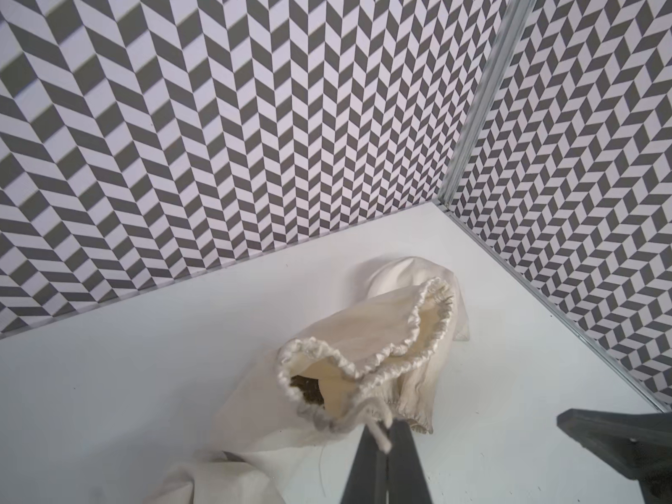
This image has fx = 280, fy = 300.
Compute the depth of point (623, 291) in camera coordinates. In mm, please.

Roughly 489 mm.

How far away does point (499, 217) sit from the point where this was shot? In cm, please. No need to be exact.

I'd estimate 66 cm.

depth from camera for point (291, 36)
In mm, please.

The camera is 353 mm from point (291, 36).

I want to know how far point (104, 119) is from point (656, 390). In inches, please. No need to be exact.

Straight line: 37 in.

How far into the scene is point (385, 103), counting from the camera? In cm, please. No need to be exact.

I'd estimate 49 cm.

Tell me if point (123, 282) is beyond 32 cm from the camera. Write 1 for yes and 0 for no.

1

